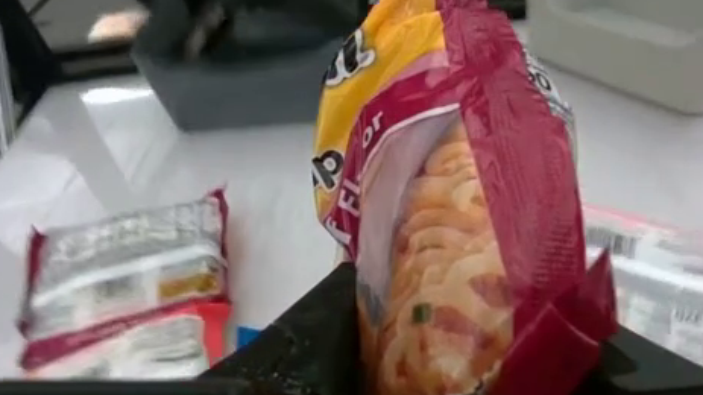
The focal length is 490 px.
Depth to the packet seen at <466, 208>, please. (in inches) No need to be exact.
3 inches
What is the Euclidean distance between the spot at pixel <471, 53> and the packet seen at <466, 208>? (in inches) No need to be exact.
1 inch
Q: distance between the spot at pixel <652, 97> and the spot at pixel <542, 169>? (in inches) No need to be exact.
16 inches
